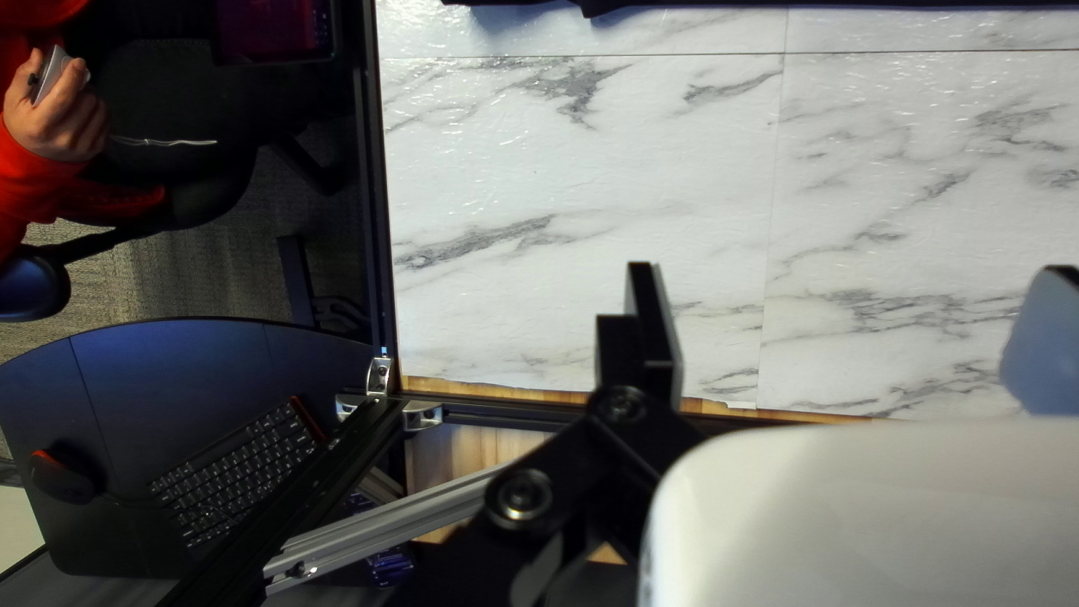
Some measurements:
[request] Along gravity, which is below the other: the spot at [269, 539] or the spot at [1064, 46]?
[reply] the spot at [1064, 46]
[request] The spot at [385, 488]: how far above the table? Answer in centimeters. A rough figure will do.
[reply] 2 centimeters
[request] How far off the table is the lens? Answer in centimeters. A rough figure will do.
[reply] 51 centimeters
